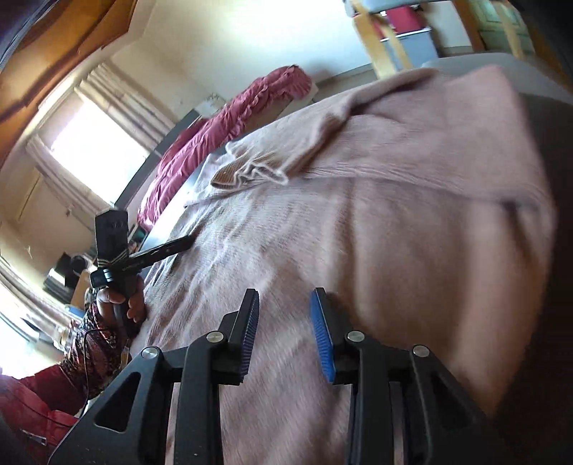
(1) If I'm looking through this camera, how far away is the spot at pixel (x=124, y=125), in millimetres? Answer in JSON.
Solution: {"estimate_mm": 2164}
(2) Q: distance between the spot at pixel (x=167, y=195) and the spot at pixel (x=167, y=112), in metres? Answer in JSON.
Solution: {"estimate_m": 2.571}
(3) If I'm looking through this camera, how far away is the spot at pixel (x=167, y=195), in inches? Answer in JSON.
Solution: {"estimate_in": 40.5}
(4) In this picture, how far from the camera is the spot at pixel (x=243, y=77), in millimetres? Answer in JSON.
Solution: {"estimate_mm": 2443}
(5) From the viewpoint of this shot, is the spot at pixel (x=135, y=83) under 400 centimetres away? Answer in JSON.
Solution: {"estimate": true}
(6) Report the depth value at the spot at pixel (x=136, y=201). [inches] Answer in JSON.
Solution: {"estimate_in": 94.9}
